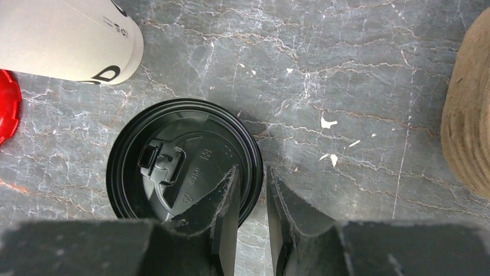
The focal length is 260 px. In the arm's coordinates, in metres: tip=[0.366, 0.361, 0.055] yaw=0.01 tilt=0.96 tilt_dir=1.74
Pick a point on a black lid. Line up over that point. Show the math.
Black lid: pixel (184, 141)
Going straight down, the gripper lands at: (256, 172)
Error right in the picture ≈ -0.048 m
Error up in the picture ≈ 0.019 m
Picture right, in the arm's axes = (cos(yaw), sin(yaw)) = (cos(0.01), sin(0.01)) = (1.000, 0.010)
Picture up, in the arm's axes = (-sin(yaw), cos(yaw)) = (-0.010, 1.000)
Move = error right * picture right + error up * picture up = -0.048 * (1.000, 0.010) + 0.019 * (-0.010, 1.000) = (-0.048, 0.019) m
Goal = tip + move = (0.366, 0.361) + (-0.048, 0.019) = (0.318, 0.380) m
Length of the move = sqrt((-0.048)^2 + 0.019^2) = 0.052 m
Already lined up (within 0.02 m)? 0.052 >= 0.02, so no
